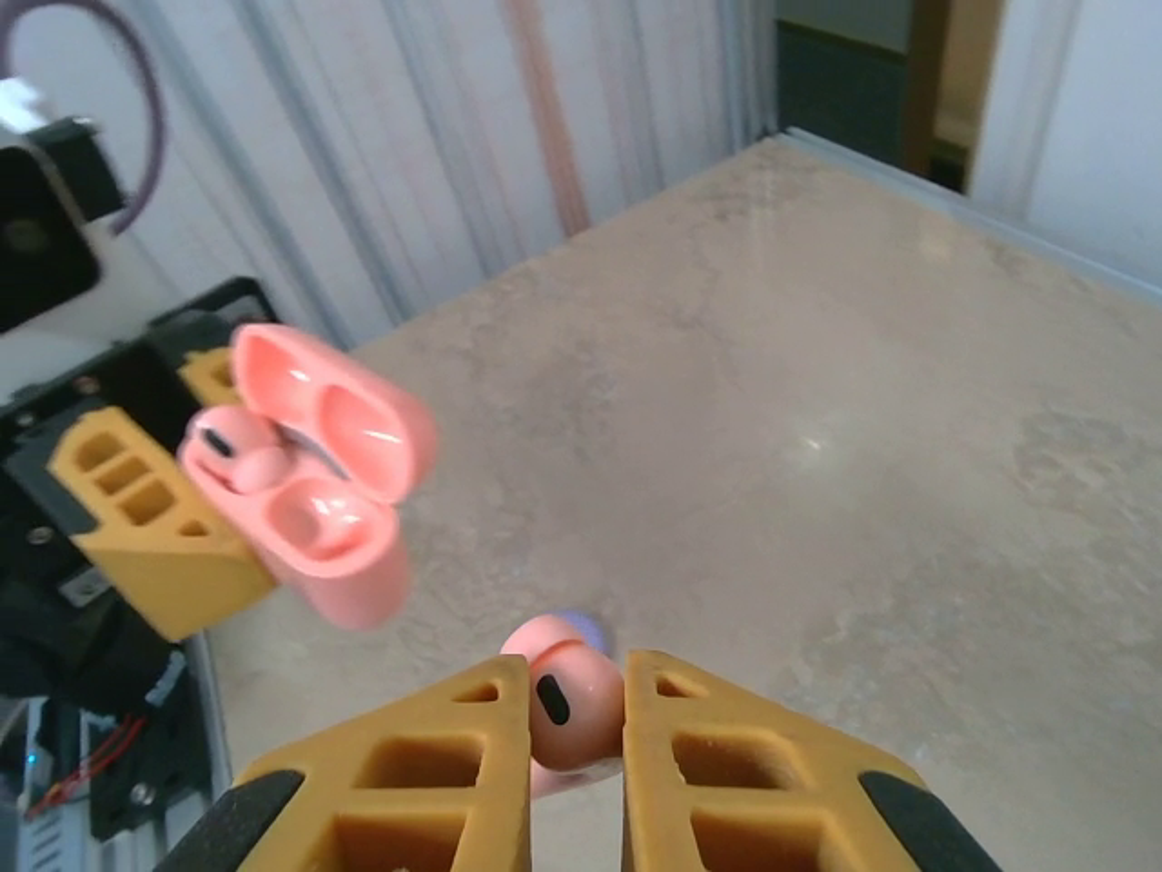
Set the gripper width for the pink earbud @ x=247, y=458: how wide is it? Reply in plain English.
The pink earbud @ x=247, y=458 measures 1.7 centimetres across.
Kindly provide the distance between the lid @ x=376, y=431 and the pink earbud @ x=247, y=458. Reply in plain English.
The lid @ x=376, y=431 and the pink earbud @ x=247, y=458 sit about 3.1 centimetres from each other.
